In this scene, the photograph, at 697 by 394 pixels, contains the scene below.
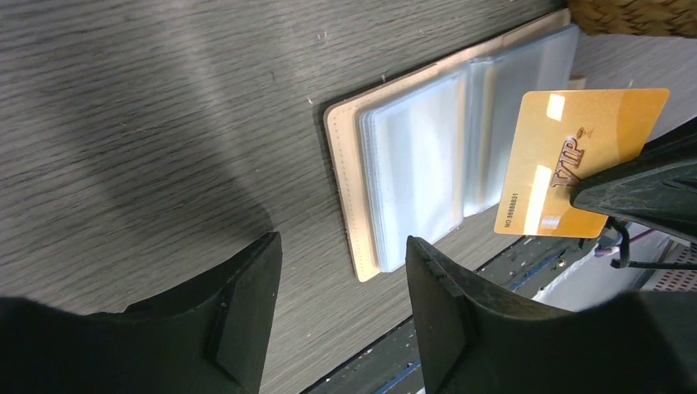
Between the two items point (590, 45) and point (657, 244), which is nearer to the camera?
point (590, 45)

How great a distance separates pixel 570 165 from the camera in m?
0.17

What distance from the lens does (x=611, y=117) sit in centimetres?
15.0

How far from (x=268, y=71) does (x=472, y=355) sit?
103mm

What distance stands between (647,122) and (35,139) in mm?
218

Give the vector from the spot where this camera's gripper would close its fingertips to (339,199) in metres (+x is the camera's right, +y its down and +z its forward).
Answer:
(-0.001, -0.018, 0.014)

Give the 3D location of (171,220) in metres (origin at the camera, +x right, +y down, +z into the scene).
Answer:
(-0.063, 0.008, 0.125)

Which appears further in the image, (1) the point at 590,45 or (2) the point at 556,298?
(2) the point at 556,298

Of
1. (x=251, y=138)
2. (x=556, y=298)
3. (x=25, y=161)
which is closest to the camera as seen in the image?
(x=25, y=161)

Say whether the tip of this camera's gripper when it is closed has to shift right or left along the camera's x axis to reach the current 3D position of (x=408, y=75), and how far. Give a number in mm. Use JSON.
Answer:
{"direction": "right", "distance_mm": 29}

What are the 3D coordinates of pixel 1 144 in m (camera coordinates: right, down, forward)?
(-0.090, -0.014, 0.091)

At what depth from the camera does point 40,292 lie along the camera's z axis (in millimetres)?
112

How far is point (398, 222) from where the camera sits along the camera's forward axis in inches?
7.11

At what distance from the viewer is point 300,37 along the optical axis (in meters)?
0.12

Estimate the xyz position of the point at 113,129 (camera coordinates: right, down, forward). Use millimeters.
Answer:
(-69, -20, 103)

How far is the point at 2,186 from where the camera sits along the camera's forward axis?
3.74 inches

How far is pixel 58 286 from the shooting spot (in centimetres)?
11.4

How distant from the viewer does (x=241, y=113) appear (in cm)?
12.1

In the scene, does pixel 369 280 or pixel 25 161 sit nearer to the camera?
pixel 25 161

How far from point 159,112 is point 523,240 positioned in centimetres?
29.3

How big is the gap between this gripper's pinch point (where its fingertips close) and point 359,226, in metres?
0.03

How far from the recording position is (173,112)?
0.359 feet

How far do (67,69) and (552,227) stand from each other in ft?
0.70

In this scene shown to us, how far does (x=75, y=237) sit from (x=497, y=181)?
0.21 meters

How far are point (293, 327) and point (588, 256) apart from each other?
0.40 meters

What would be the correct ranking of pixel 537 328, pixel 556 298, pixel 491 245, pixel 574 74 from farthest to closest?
pixel 556 298 → pixel 491 245 → pixel 574 74 → pixel 537 328

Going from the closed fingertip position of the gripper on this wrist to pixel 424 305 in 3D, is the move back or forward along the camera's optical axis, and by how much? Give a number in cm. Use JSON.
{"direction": "back", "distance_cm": 3.7}
